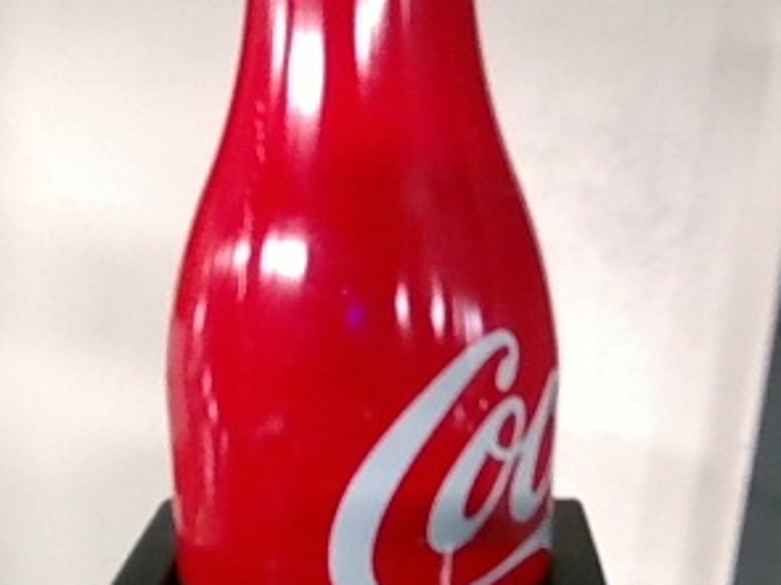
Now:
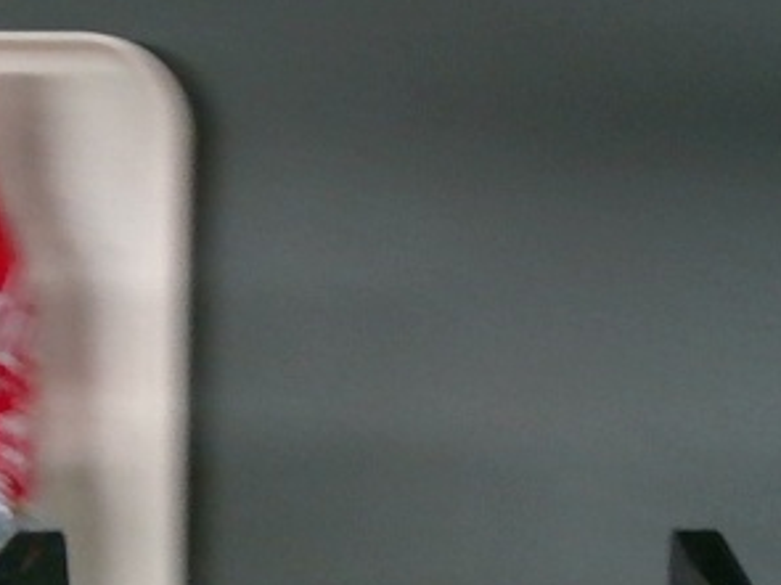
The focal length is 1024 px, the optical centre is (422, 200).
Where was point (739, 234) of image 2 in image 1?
out of view
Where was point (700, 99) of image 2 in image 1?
out of view
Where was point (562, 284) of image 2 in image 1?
out of view
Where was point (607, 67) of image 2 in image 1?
out of view
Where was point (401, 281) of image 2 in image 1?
out of view
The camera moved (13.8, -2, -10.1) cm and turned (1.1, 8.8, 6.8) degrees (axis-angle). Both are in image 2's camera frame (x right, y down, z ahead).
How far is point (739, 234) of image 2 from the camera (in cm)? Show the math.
Match in image 1: out of view, so can't triangulate
Depth ~ 35.2 cm
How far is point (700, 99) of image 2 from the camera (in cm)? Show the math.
Match in image 1: out of view, so can't triangulate
Depth ~ 35.2 cm
